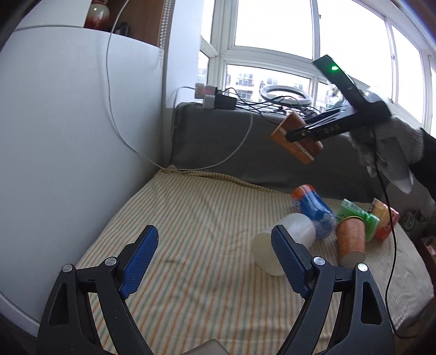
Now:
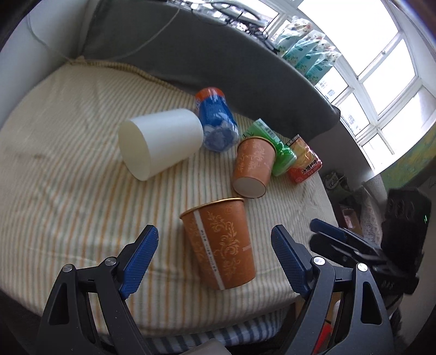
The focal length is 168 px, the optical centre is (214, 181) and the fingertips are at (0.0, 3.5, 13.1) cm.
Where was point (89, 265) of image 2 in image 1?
[240, 344]
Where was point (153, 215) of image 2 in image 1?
[289, 299]
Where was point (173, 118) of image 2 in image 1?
[291, 224]
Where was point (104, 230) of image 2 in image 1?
[253, 317]
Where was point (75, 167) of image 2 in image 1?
[215, 272]
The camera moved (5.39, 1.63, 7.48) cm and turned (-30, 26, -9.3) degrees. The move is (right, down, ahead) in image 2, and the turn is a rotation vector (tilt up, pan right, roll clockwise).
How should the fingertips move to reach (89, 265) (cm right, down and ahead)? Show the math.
In image 1: (240, 344)
Lens distortion: too large to triangulate
Depth by eye: about 11.4 cm
Right of the camera: about -12.2 cm
Down from the camera: about 8.2 cm
Offset = (right, down, depth) - fingertips = (-12.2, 8.2, 11.4) - (0.0, 3.5, 13.1) = (-12.2, 4.7, -1.7) cm
Between the fingers? no
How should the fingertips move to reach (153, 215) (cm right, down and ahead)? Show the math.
In image 1: (289, 299)
Lens distortion: too large to triangulate
Depth by eye: about 18.0 cm
Right of the camera: about -7.0 cm
Down from the camera: about 3.8 cm
Offset = (right, down, depth) - fingertips = (-7.0, 3.8, 18.0) - (0.0, 3.5, 13.1) = (-7.0, 0.3, 4.9) cm
Between the fingers? no
